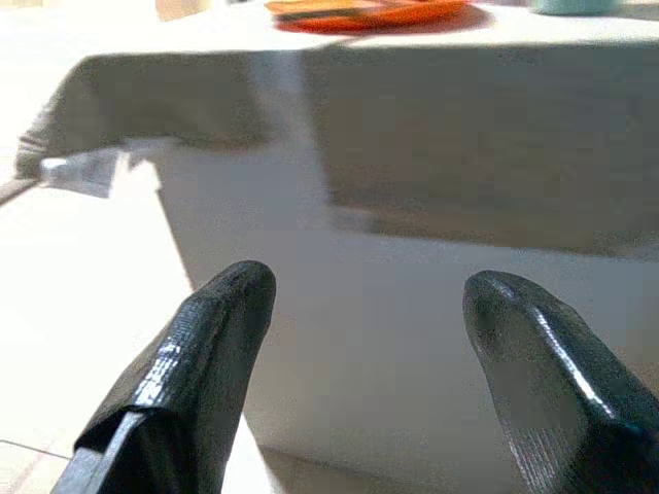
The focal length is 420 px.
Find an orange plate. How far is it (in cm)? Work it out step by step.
Location: (321, 15)
Endpoints: (274, 15), (445, 15)
Size in pixels = 445 - 274 = 171 px
Real size ≈ 16.4 cm
Depth = focal length × real size / size in pixels = 420 × 16.4 / 171 = 40.3 cm
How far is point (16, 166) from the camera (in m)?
0.458
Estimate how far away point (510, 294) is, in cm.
8.4
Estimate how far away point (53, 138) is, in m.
0.438
